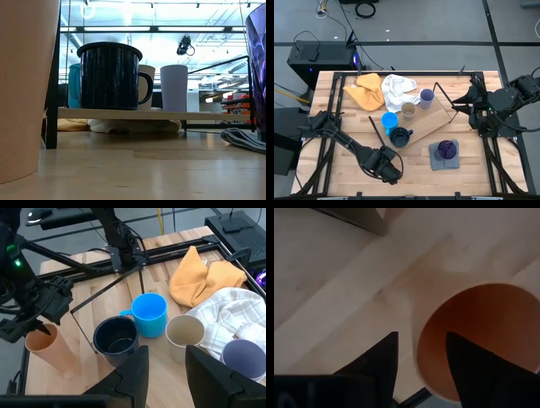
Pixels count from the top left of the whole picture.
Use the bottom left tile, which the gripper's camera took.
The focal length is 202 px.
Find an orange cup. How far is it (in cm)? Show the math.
Location: (48, 347)
Opposite edges: (46, 362), (63, 338)
Size in the image = √((63 - 46)² + (362 - 338)²) = 29 px
True size ≈ 6.9 cm
Depth = focal length · true size / size in the image = 202 · 6.9 / 29 = 48.1 cm
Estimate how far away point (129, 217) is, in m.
2.835
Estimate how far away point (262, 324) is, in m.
0.567
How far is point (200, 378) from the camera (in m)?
0.084
